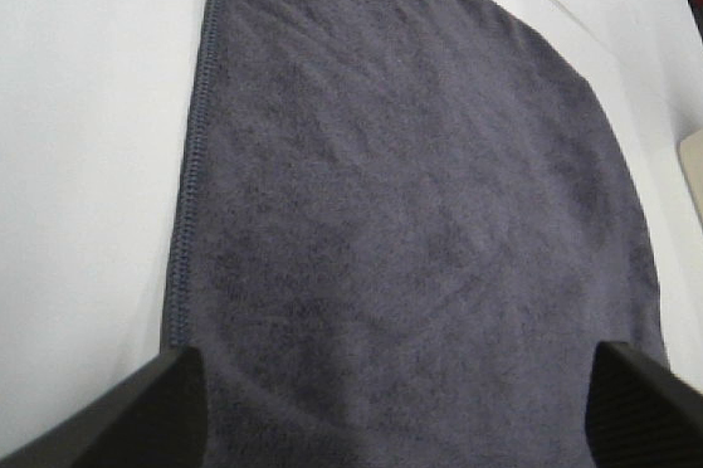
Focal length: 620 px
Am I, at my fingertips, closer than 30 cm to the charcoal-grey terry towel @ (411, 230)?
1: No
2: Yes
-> 2
